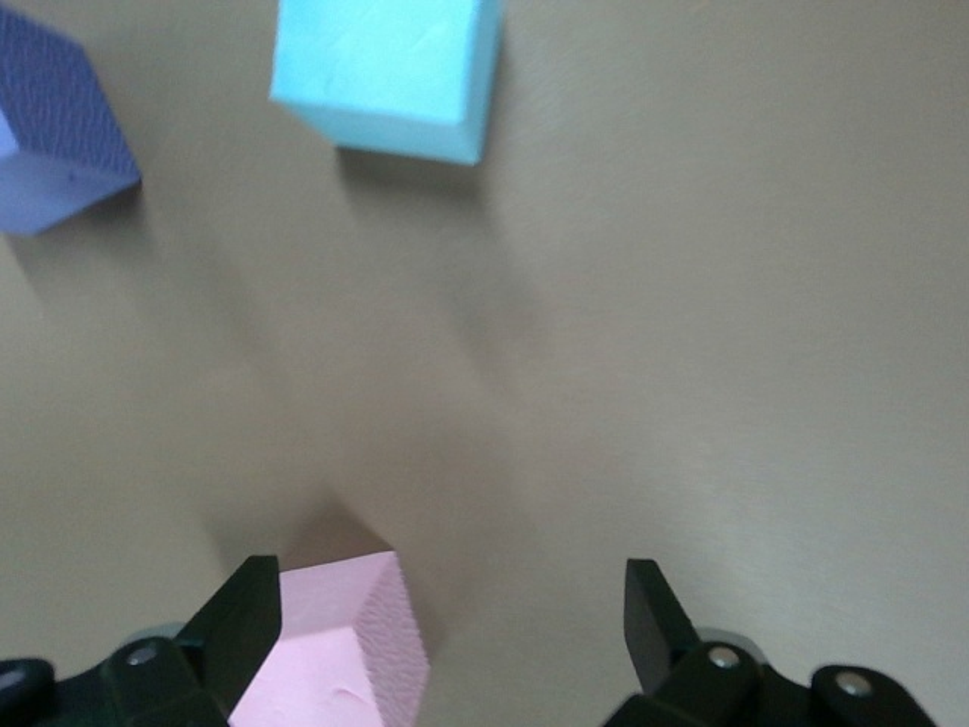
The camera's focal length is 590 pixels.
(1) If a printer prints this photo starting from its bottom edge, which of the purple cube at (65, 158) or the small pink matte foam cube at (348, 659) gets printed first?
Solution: the small pink matte foam cube
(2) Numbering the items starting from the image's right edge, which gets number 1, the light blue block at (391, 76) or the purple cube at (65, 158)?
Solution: the light blue block
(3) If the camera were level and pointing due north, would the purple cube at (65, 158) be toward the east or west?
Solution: west
